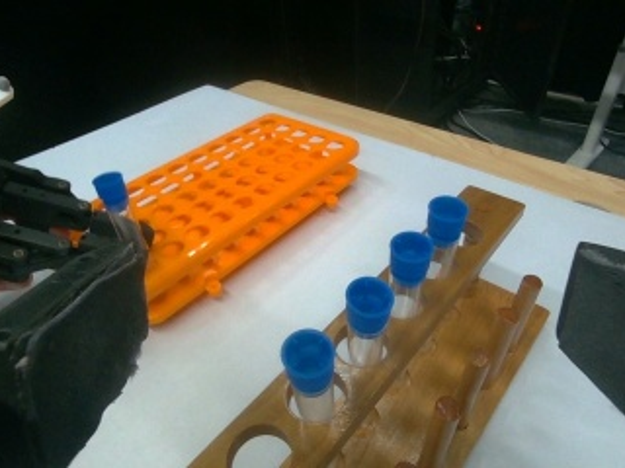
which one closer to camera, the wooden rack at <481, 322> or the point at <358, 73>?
the wooden rack at <481, 322>
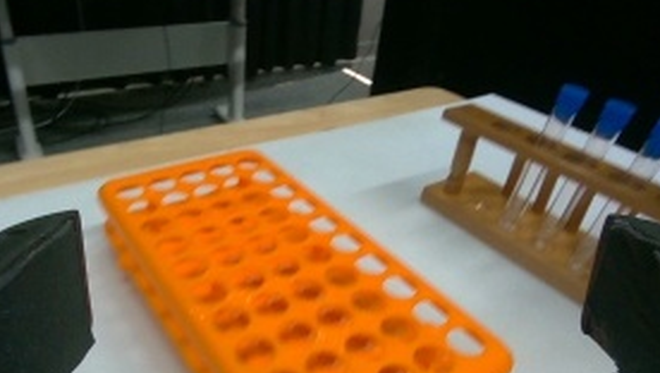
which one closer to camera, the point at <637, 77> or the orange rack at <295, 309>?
the orange rack at <295, 309>
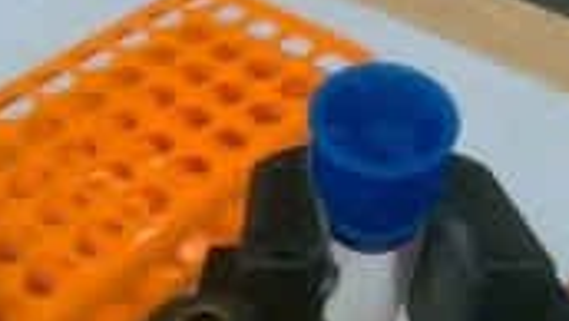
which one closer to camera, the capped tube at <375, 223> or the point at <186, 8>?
the capped tube at <375, 223>
